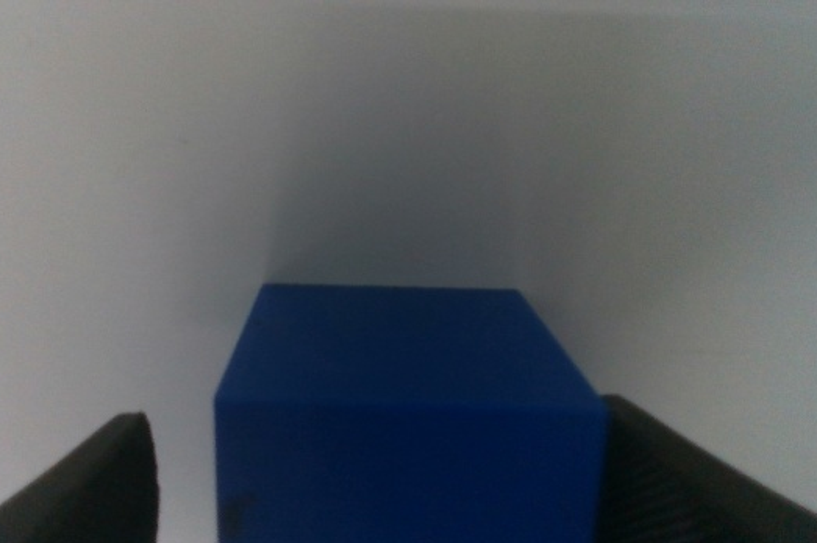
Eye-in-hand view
Input: side-to-side offset of the blue cube from fingertips
Output: right by 0.5 cm
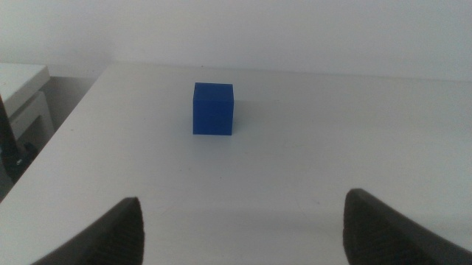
Input: side-to-side offset of the blue cube from fingertips
Output: left by 3.0 cm
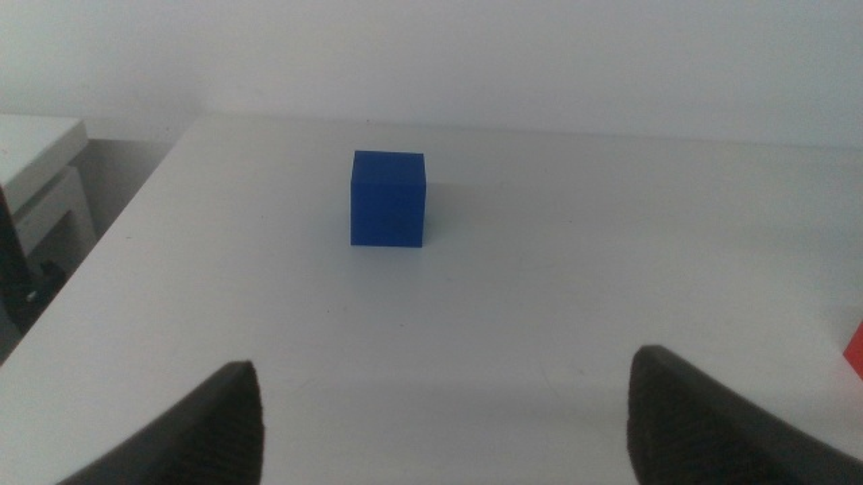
Input: side-to-side offset of the blue cube from fingertips
Output: left by 3.3 cm
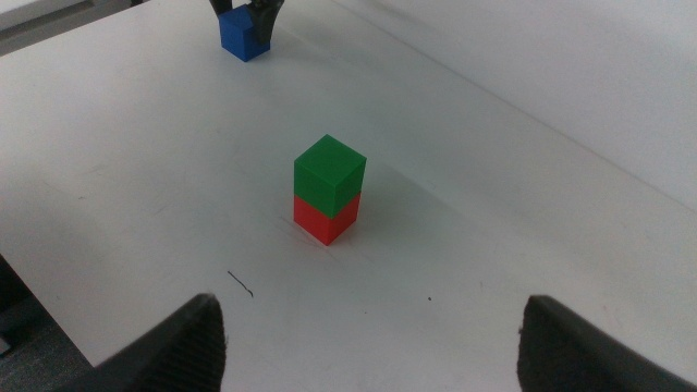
Input: side-to-side offset of the green cube from fingertips
Output: left by 2.5 cm
